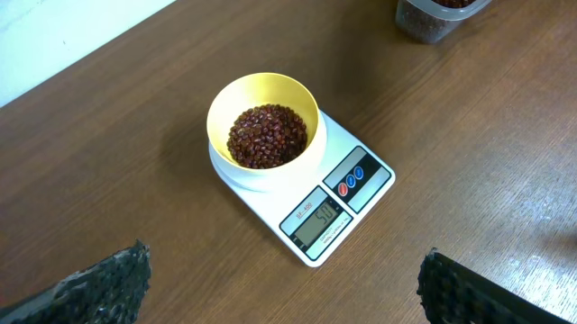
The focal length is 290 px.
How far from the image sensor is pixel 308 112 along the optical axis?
33.0cm

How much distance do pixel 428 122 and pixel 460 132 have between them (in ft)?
0.140

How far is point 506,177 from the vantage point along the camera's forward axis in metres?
0.365

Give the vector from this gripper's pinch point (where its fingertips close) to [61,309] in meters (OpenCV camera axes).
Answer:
(-0.046, -0.003, -0.035)

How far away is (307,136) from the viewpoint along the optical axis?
0.338 metres

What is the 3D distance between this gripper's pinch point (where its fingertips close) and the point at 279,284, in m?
0.247

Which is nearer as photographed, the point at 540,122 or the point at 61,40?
the point at 540,122

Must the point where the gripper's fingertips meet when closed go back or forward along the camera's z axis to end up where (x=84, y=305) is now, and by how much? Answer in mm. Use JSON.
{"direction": "back", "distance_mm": 29}

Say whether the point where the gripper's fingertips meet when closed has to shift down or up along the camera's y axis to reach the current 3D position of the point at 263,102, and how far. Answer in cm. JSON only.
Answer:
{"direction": "up", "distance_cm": 10.9}

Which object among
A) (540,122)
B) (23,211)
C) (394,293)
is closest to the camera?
(394,293)

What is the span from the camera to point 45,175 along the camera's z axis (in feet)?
1.256

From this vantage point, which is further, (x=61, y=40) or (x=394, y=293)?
(x=61, y=40)

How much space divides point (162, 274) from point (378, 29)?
0.472 m

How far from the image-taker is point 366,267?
325 mm

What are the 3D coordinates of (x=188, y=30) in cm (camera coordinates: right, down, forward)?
(-16.7, -22.1, 48.5)

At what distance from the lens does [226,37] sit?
0.476 meters

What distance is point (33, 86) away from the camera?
0.444m

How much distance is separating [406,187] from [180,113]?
320 mm

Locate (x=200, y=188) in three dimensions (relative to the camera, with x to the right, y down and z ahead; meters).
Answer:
(-0.111, 0.033, 0.369)

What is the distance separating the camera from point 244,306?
312 mm

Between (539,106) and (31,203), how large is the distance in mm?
692

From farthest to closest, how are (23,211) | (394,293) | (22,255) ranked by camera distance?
1. (23,211)
2. (22,255)
3. (394,293)

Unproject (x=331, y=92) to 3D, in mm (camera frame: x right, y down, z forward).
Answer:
(61, -102, 424)

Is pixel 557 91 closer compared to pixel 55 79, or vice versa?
pixel 557 91

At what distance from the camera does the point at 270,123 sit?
0.351 m

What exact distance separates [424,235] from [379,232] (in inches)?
2.05

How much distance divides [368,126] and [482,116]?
0.528ft
